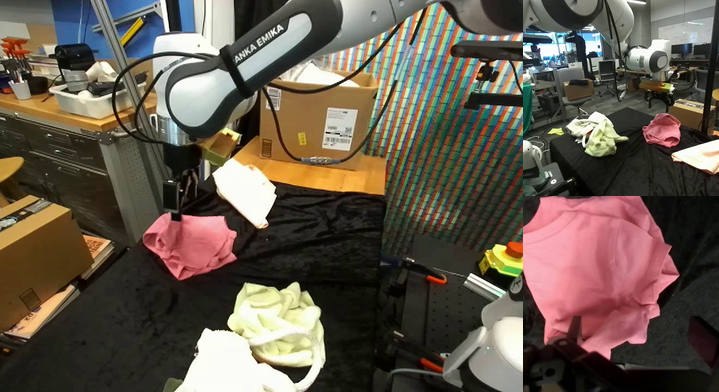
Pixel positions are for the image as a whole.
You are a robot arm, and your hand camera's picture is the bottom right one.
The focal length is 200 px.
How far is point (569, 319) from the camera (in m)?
0.248
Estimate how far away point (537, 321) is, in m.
0.295
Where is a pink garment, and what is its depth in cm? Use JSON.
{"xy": [578, 269], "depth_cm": 24.2}
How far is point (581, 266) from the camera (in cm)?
24.1
